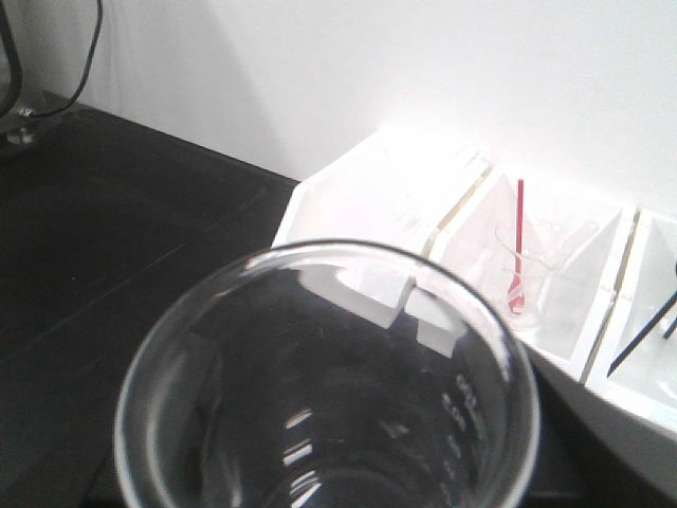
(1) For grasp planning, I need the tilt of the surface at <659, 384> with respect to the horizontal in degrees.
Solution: 9
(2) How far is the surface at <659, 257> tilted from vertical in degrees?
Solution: 54
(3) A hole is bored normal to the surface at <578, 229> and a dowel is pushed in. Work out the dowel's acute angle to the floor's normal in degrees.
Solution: 67
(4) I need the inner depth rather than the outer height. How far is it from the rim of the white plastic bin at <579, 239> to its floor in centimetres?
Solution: 11
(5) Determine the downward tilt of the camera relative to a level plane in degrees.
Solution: 38
